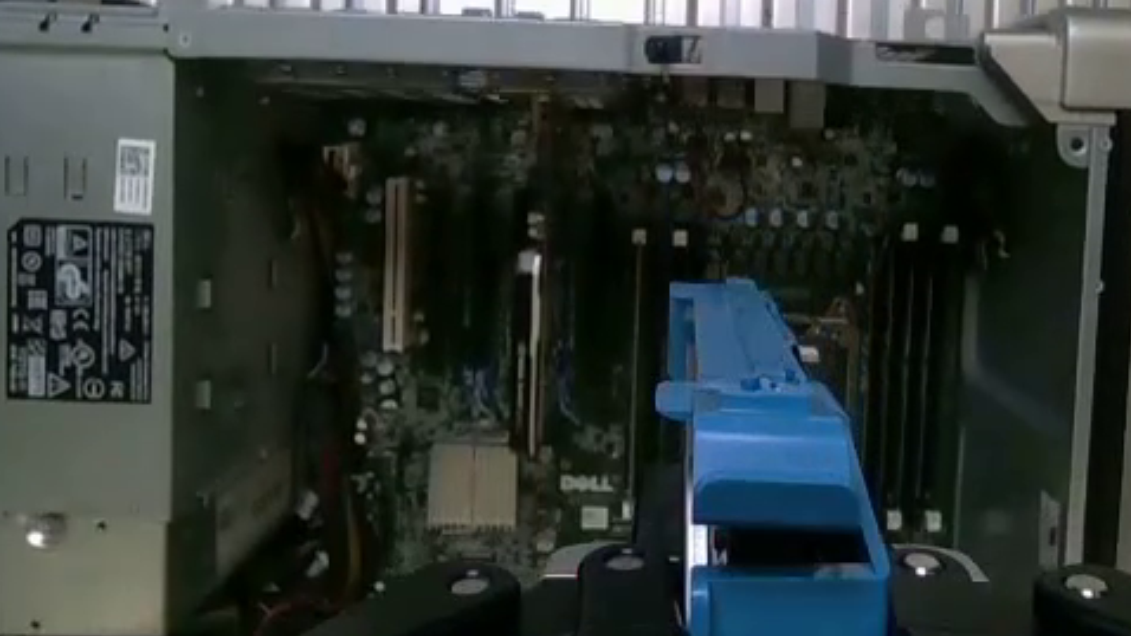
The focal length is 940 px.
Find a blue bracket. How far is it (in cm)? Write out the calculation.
Position in the image: (789, 634)
Edge pixels: (702, 525), (868, 501)
Apparent size = √((868 - 702)² + (525 - 501)²) = 168 px
Actual size ≈ 2.1 cm
Distance = focal length × actual size / apparent size = 940 × 2.1 / 168 = 11.8 cm
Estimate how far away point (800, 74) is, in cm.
32.7
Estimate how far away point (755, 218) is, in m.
0.48
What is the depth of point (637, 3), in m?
0.49
